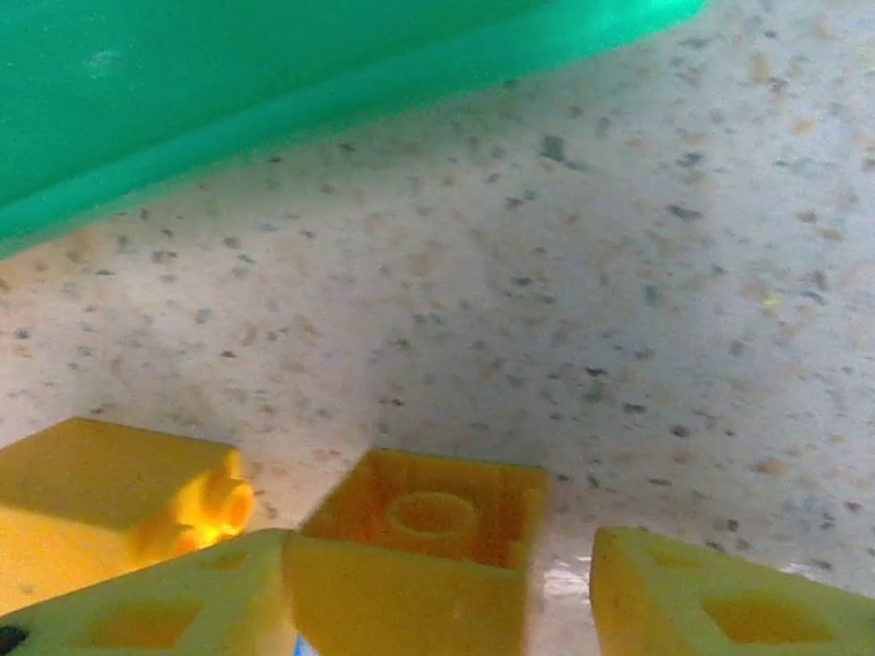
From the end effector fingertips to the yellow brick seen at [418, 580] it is 0.016 m.
